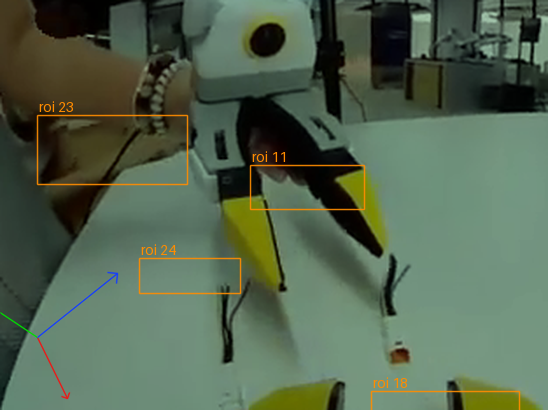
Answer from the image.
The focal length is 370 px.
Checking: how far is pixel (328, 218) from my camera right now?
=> roughly 12.4 in
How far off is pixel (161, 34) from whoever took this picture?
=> roughly 209.4 in
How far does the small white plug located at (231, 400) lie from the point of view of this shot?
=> roughly 6.1 in
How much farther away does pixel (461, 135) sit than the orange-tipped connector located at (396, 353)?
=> roughly 14.8 in
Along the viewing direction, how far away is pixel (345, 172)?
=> roughly 7.8 in
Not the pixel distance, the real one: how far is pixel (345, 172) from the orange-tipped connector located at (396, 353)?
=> roughly 3.9 in
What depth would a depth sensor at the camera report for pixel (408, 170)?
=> roughly 15.9 in
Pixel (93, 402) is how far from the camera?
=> roughly 6.4 in
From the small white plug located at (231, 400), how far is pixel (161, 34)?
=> roughly 242.3 in
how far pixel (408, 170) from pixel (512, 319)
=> roughly 10.4 in
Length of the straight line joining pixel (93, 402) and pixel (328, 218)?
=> roughly 9.1 in
